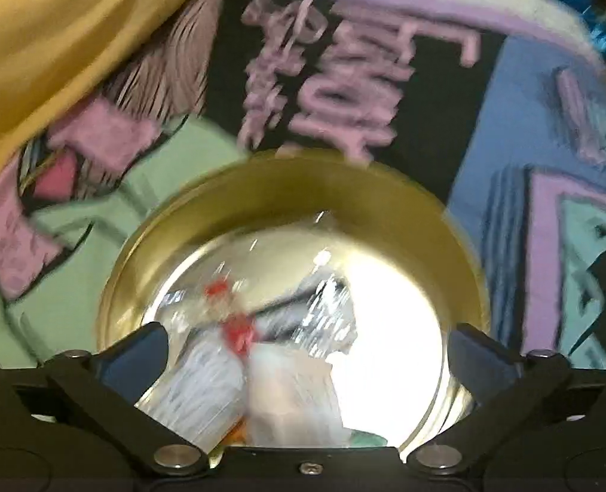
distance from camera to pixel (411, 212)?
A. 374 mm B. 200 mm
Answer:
A
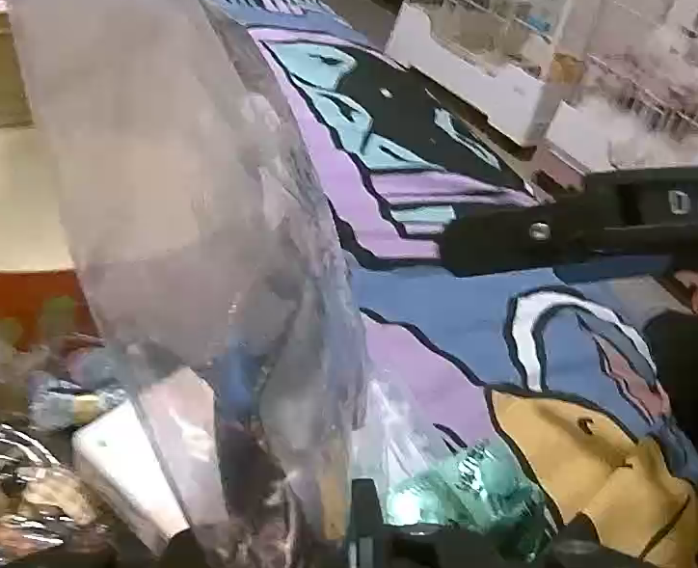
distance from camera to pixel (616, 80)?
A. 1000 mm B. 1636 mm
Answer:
B
